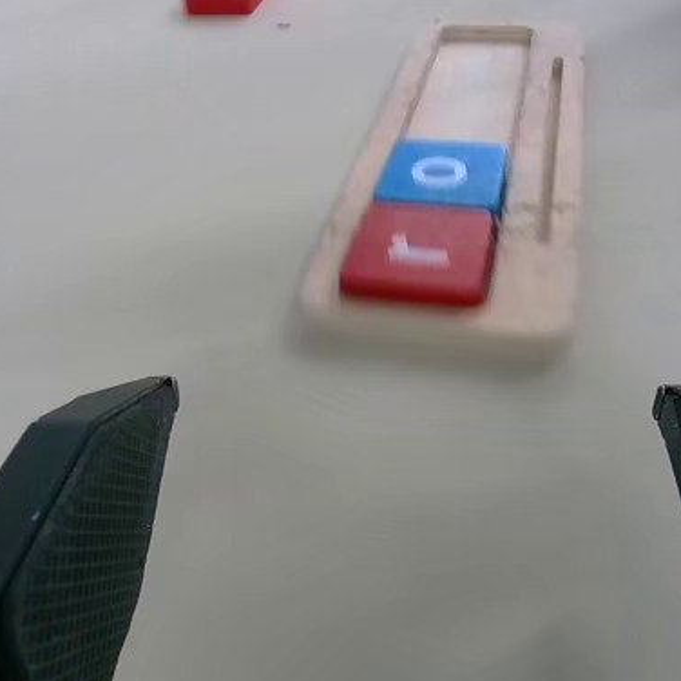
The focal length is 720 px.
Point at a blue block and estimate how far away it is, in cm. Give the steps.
Position in the image: (426, 172)
Opposite edges: (386, 165), (504, 181)
Size in the image = sqrt((504 - 386)^2 + (181 - 165)^2) = 119 px
Real size ≈ 2.9 cm
Distance from the camera = focal length * real size / size in the image = 720 * 2.9 / 119 = 17.5 cm
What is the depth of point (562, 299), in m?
0.142
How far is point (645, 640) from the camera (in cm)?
8.6
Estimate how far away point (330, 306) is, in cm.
14.4
